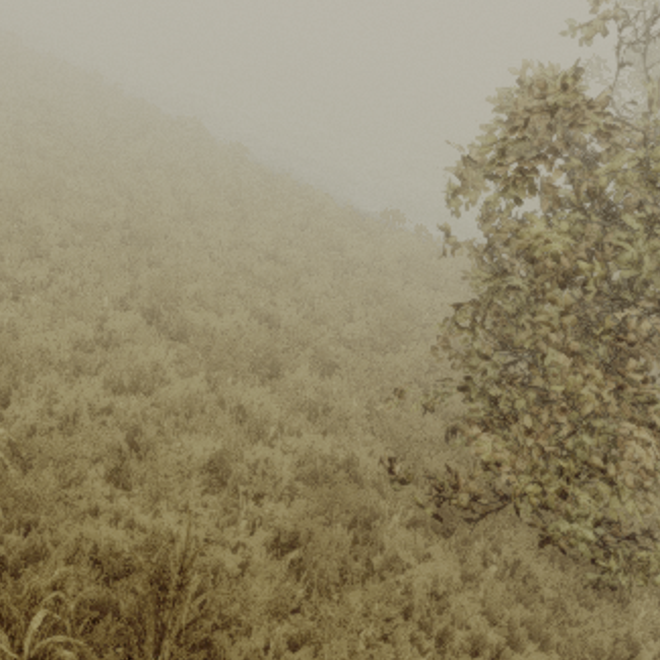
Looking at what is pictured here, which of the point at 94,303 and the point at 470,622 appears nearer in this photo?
the point at 470,622

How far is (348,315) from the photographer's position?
10.8m

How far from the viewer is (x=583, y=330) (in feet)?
21.0

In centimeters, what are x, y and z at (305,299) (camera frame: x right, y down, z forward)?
(-47, -60, 1159)

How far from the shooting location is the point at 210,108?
25.0 m

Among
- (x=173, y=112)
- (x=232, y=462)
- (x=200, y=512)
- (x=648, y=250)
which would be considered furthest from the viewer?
(x=173, y=112)

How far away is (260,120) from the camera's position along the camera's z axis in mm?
25816

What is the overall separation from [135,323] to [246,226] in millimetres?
5380

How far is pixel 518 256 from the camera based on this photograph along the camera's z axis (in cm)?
696

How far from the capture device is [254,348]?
9.10 metres

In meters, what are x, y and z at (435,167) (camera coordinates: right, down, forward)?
(4.43, -7.04, 27.47)

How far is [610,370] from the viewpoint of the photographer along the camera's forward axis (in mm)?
6272

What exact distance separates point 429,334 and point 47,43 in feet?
86.5

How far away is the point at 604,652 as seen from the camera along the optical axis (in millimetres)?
7008

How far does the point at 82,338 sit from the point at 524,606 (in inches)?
234

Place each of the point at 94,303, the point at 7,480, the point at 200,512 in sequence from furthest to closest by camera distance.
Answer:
1. the point at 94,303
2. the point at 200,512
3. the point at 7,480

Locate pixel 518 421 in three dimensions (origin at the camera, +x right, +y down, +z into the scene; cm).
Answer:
(168, 77, 629)

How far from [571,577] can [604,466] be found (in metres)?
2.48

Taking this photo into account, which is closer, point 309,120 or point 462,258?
point 462,258

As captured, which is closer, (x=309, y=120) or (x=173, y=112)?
(x=173, y=112)

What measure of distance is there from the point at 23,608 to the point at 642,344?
5206 millimetres

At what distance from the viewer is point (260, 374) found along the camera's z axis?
928 cm

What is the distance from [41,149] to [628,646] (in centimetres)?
1388
